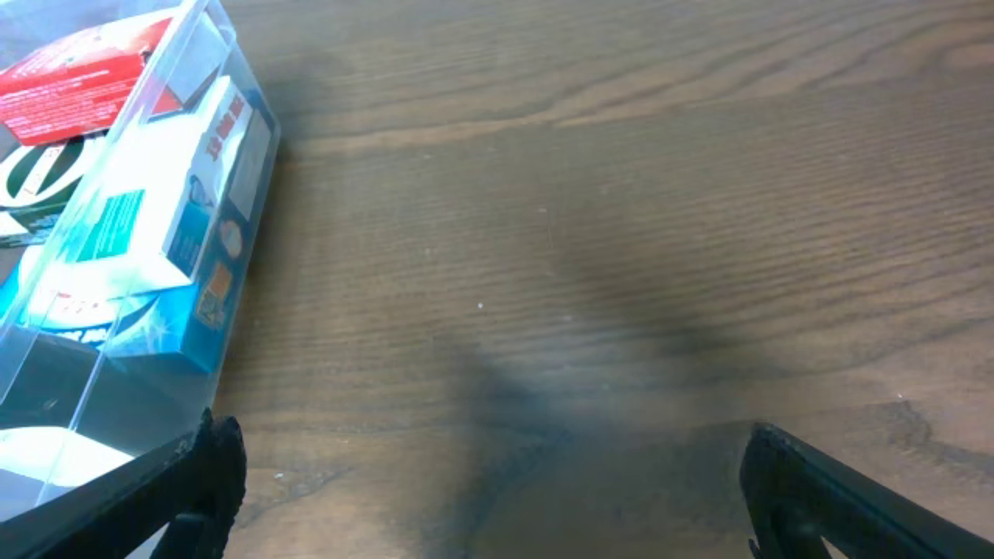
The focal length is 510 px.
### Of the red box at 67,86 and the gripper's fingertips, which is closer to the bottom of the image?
the gripper's fingertips

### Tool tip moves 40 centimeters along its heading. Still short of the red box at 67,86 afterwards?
no

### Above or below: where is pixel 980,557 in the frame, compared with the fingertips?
below

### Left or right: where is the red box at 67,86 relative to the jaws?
left

